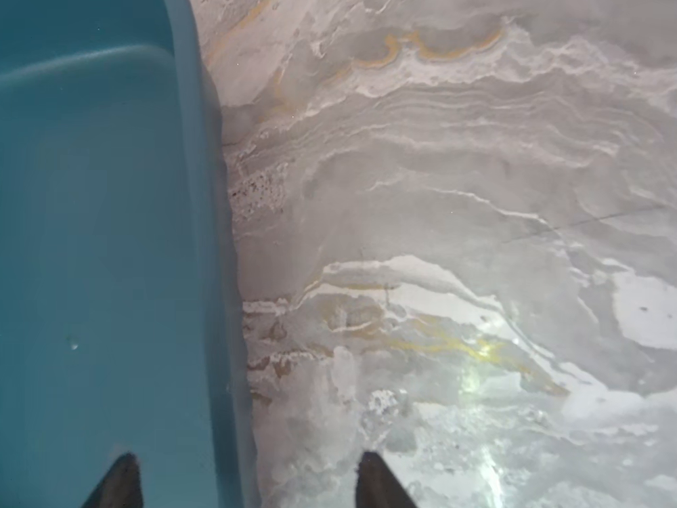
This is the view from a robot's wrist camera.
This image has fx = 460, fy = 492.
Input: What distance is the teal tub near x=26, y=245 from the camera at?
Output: approx. 166 millimetres
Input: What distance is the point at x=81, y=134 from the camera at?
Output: approx. 165 millimetres
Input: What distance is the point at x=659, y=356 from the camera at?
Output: approx. 166 millimetres
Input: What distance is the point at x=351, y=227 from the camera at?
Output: approx. 168 millimetres
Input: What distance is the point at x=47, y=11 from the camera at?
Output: approx. 141 millimetres
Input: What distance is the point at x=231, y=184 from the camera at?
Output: approx. 169 millimetres
